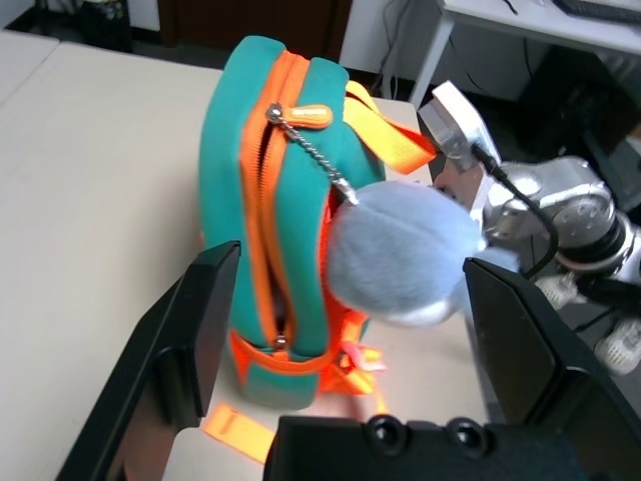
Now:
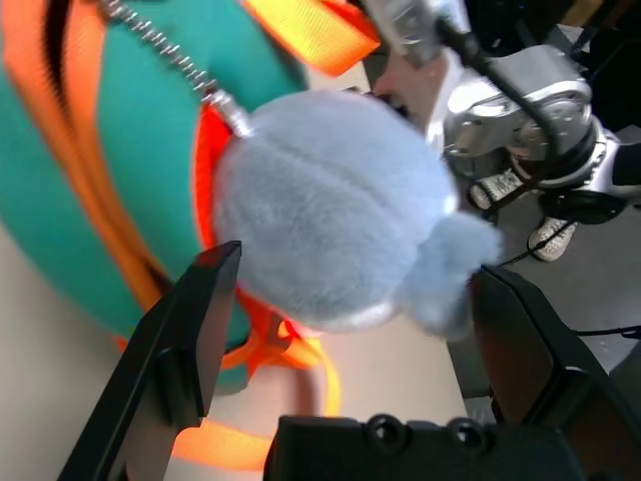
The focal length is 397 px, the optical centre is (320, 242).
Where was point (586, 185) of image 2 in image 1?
[615, 275]
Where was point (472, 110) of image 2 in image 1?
[508, 204]
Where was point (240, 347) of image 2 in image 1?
[316, 357]
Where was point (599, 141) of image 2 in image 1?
[627, 237]
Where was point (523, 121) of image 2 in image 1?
[553, 215]
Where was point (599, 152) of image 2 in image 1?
[626, 247]
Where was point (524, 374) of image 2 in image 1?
on the gripper
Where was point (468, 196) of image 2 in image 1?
hidden
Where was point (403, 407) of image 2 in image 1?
hidden
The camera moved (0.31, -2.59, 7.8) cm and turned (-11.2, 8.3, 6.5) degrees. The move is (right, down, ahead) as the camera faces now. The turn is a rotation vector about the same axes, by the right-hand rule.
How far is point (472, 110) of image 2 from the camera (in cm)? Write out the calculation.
Same point in image 1: (508, 204)
Lens distortion: small
With the camera's turn undone = (508, 204) rotated by (11.2, -8.3, -6.5) degrees = (438, 110)
Shift in x = 438 - 472 = -34 px
Pixels from centre = 438 - 320 = 118 px
Depth = (focal length · move right - pixels from centre · move ahead) / shift = (397 · 0.31 - 118 · 7.8) / (-34) = (123.07 - 920.4) / (-34) = -797.33 / (-34) = 23.5 cm
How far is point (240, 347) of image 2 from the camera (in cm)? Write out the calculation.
Same point in image 1: (316, 357)
Lens distortion: small
With the camera's turn undone = (316, 357) rotated by (11.2, -8.3, -6.5) degrees = (268, 280)
Shift in y = 280 - 347 = -67 px
Pixels from centre = 280 - 242 = 38 px
Depth = (focal length · move down - pixels from centre · move ahead) / shift = (397 · (-2.59) - 38 · 7.8) / (-67) = (-1028.23 - 296.4) / (-67) = -1324.63 / (-67) = 19.8 cm
